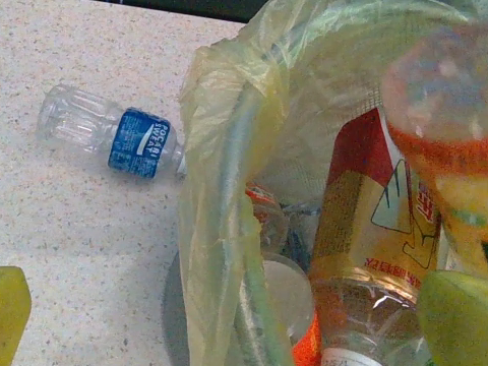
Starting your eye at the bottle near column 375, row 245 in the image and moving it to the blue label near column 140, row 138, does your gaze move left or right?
left
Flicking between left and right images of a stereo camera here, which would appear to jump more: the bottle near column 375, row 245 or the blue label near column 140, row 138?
the bottle
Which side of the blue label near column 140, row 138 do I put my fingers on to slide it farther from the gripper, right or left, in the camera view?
right
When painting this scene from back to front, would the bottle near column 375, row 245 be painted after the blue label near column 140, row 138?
yes
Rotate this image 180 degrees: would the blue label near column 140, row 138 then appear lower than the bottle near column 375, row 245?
yes
